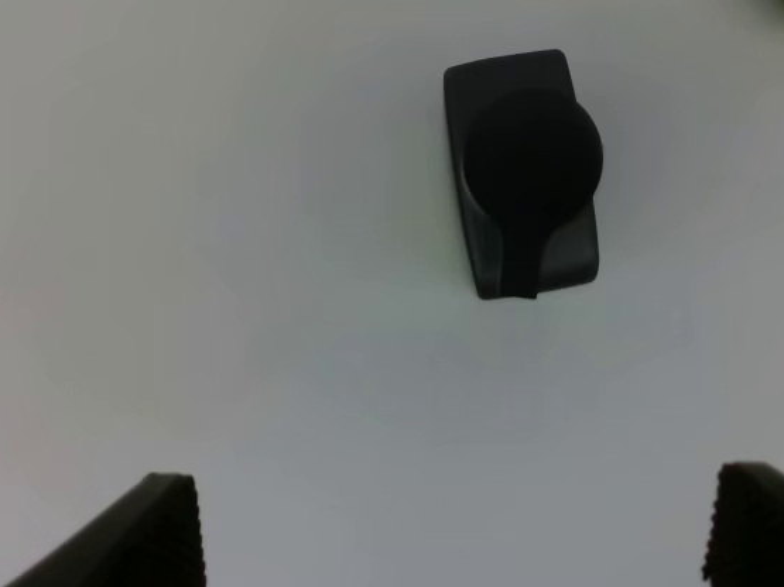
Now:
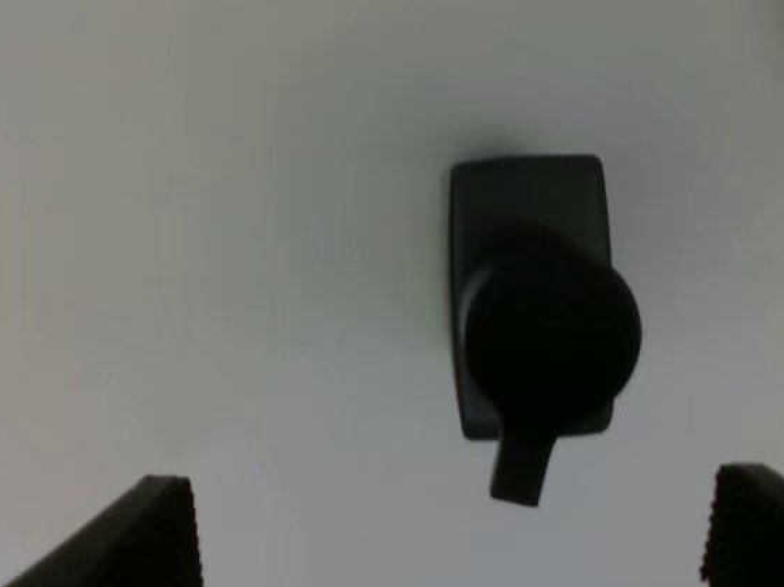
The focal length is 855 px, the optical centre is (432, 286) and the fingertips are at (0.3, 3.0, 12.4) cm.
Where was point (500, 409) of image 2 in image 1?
[498, 221]
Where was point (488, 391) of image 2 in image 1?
[485, 205]
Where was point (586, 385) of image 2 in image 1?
[567, 180]
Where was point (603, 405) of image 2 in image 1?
[586, 209]
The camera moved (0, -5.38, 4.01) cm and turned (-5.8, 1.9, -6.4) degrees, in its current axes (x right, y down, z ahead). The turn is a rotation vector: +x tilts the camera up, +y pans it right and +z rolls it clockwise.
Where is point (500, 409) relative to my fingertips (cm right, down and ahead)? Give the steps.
Same point in image 1: (498, 221)
Lens distortion: small
Without the rotation = (498, 221) rotated by (5.8, -1.9, 6.4) degrees = (482, 140)
Shift in y = 140 − 409 = -269 px
Pixels from centre = 140 − 286 = -146 px
Depth = (focal length × move down − pixels from centre × move ahead) / shift = (855 × (-5.38) − (-146) × 4.01) / (-269) = (-4599.9 − (-585.46)) / (-269) = -4014.44 / (-269) = 14.9 cm
Right of the camera = (x − centre x) × depth / focal length = (500 − 432) × 14.9 / 855 = 1.2 cm
Down from the camera = (y − centre y) × depth / focal length = (409 − 286) × 14.9 / 855 = 2.1 cm
From the fingertips = (right, down, depth) − fingertips = (1.2, 2.1, 14.9) − (0.3, 3.0, 12.4) = (0.9, -0.9, 2.5) cm
If I closed now, would that point be between the fingertips? no
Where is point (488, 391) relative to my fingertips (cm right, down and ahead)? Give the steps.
Same point in image 1: (485, 205)
Lens distortion: small
Without the rotation = (485, 205) rotated by (5.8, -1.9, 6.4) degrees = (471, 122)
Shift in y = 122 − 391 = -269 px
Pixels from centre = 122 − 286 = -164 px
Depth = (focal length × move down − pixels from centre × move ahead) / shift = (855 × (-5.38) − (-164) × 4.01) / (-269) = (-4599.9 − (-657.64)) / (-269) = -3942.26 / (-269) = 14.7 cm
Right of the camera = (x − centre x) × depth / focal length = (488 − 432) × 14.7 / 855 = 1.0 cm
Down from the camera = (y − centre y) × depth / focal length = (391 − 286) × 14.7 / 855 = 1.8 cm
From the fingertips = (right, down, depth) − fingertips = (1.0, 1.8, 14.7) − (0.3, 3.0, 12.4) = (0.7, -1.2, 2.3) cm
If I closed now, would that point be between the fingertips? no
